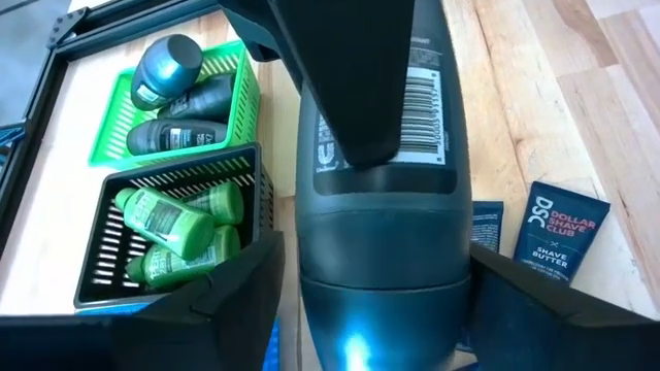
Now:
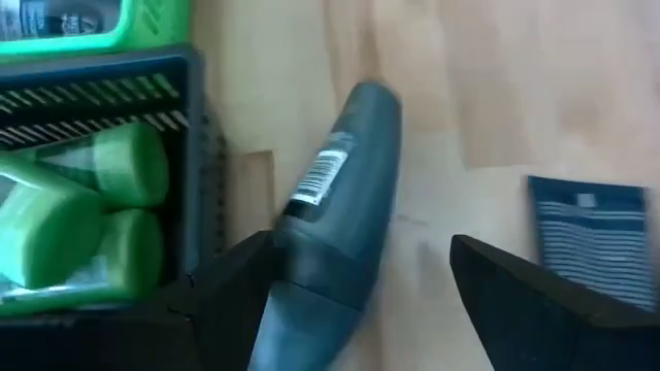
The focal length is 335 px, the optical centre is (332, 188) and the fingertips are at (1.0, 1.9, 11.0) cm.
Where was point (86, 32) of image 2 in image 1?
[207, 141]
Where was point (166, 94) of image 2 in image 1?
[244, 166]
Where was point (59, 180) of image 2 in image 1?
[197, 210]
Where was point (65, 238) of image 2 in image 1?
[199, 236]
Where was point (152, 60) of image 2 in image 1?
[238, 150]
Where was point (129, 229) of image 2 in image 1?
[225, 235]
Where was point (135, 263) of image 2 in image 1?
[227, 252]
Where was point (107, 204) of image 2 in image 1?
[216, 222]
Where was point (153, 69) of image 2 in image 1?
[239, 154]
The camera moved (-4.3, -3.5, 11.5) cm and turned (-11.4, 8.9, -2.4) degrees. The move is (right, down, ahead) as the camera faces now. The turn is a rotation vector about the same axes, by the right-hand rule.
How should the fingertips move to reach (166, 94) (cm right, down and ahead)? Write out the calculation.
Match in image 1: (244, 166)
Lens distortion: small
Without the rotation = (244, 166) rotated by (11.4, -8.9, 2.4) degrees = (184, 89)
Shift in x = 184 - 166 = 18 px
Pixels from centre = 184 - 332 = -148 px
Depth = (focal length * move right - pixels from centre * move ahead) / shift = (335 * (-4.3) - (-148) * 11.5) / 18 = (-1440.5 - (-1702)) / 18 = 261.5 / 18 = 14.5 cm
Right of the camera = (x - centre x) * depth / focal length = (166 - 332) * 14.5 / 335 = -7.2 cm
Down from the camera = (y - centre y) * depth / focal length = (94 - 188) * 14.5 / 335 = -4.1 cm
Offset = (right, down, depth) - fingertips = (-7.2, -4.1, 14.5) - (1.0, 1.9, 11.0) = (-8.2, -6.0, 3.5) cm
Would closing now pinch that exact spot? no
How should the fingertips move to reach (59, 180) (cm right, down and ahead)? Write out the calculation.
Match in image 1: (197, 210)
Lens distortion: small
Without the rotation = (197, 210) rotated by (11.4, -8.9, 2.4) degrees = (131, 135)
Shift in x = 131 - 59 = 72 px
Pixels from centre = 131 - 332 = -201 px
Depth = (focal length * move right - pixels from centre * move ahead) / shift = (335 * (-4.3) - (-201) * 11.5) / 72 = (-1440.5 - (-2311.5)) / 72 = 871 / 72 = 12.1 cm
Right of the camera = (x - centre x) * depth / focal length = (59 - 332) * 12.1 / 335 = -9.9 cm
Down from the camera = (y - centre y) * depth / focal length = (180 - 188) * 12.1 / 335 = -0.3 cm
Offset = (right, down, depth) - fingertips = (-9.9, -0.3, 12.1) - (1.0, 1.9, 11.0) = (-10.9, -2.2, 1.1) cm
Would closing now pinch that exact spot? no
